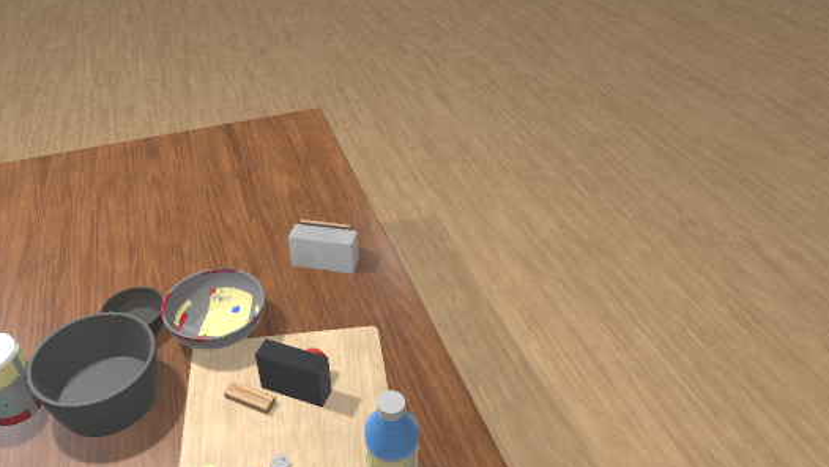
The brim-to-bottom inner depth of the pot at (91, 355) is 0.07 m.
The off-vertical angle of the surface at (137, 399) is 10°.
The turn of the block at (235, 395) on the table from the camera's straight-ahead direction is 68°.
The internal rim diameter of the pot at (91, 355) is 0.15 m.
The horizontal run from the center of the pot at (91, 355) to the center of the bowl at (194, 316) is 0.18 m.
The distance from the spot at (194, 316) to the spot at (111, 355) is 0.13 m.
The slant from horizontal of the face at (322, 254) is 90°.
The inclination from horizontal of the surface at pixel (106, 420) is 79°.
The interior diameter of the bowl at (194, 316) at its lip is 0.14 m.
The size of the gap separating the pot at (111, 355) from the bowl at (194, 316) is 0.03 m.
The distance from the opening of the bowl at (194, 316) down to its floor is 0.05 m.
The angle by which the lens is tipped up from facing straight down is 52°.
